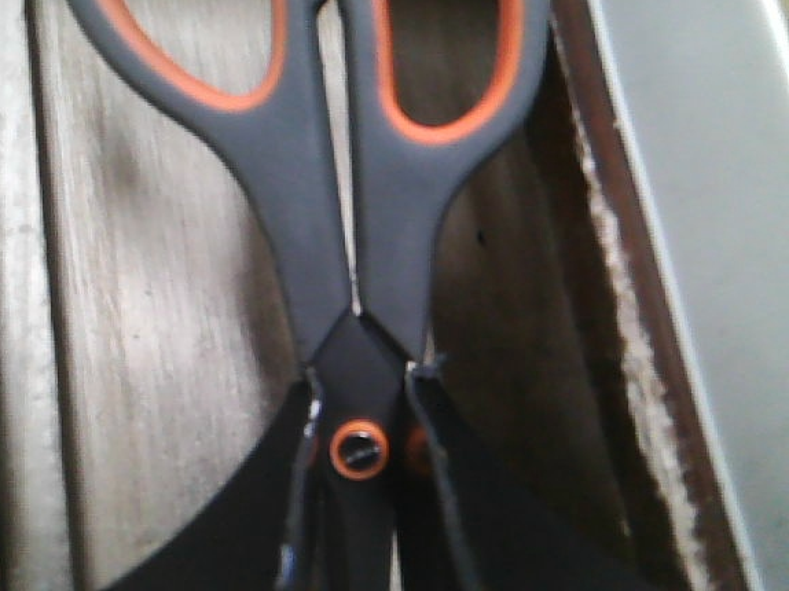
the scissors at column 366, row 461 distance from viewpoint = 101 mm
